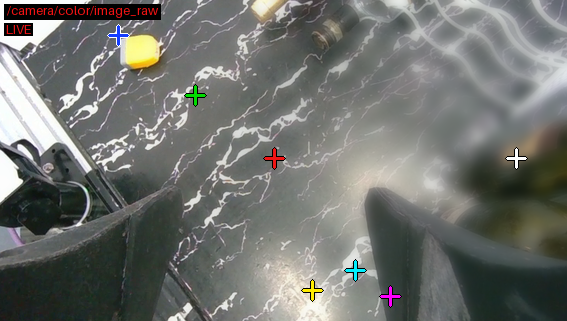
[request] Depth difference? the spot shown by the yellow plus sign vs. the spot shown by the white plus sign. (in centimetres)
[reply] 12.3 cm
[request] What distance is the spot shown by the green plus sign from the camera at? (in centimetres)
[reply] 48.6 cm
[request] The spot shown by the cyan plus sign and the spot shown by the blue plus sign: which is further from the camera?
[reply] the spot shown by the blue plus sign
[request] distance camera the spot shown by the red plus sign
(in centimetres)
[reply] 45.0 cm
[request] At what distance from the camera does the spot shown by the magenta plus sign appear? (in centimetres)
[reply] 11.7 cm
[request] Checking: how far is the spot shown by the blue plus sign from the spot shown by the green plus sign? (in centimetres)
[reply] 17.2 cm
